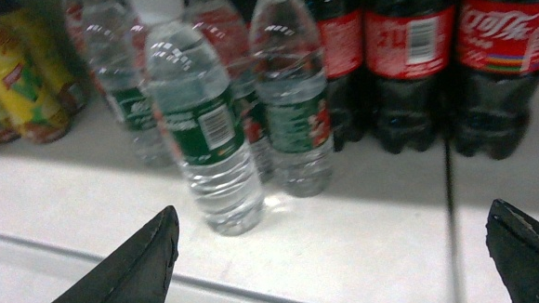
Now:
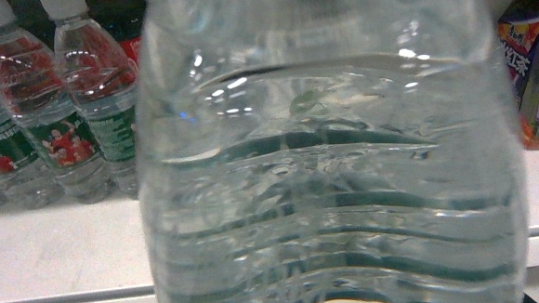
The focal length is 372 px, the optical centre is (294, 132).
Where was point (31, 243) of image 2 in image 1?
[186, 214]
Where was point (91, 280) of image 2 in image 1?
[240, 274]
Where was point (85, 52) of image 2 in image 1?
[285, 28]
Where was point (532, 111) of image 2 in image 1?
out of view
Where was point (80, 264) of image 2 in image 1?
[230, 252]
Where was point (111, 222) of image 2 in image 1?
[263, 213]
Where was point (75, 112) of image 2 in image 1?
[254, 92]
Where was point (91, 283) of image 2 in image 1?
[240, 278]
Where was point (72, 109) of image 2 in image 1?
[252, 88]
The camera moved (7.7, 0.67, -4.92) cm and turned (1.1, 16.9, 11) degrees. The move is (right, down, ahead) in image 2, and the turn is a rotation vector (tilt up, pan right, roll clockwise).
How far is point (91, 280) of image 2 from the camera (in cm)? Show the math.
In image 1: (240, 274)
Lens distortion: small
Without the rotation = (240, 274) rotated by (-1.1, -16.9, -11) degrees = (152, 314)
Disparity in x = 152 - 91 = 61 px
Pixels from centre = 152 - 294 = -142 px
Depth = (focal length * move right - pixels from centre * move ahead) / disparity = (372 * 7.7 - (-142) * (-4.92)) / 61 = (2864.4 - 698.64) / 61 = 2165.76 / 61 = 35.5 cm
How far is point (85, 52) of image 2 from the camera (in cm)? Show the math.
In image 1: (285, 28)
Lens distortion: small
Without the rotation = (285, 28) rotated by (-1.1, -16.9, -11) degrees = (151, 44)
Disparity in x = 151 - 85 = 66 px
Pixels from centre = 151 - 294 = -143 px
Depth = (focal length * move right - pixels from centre * move ahead) / disparity = (372 * 7.7 - (-143) * (-4.92)) / 66 = (2864.4 - 703.56) / 66 = 2160.84 / 66 = 32.7 cm
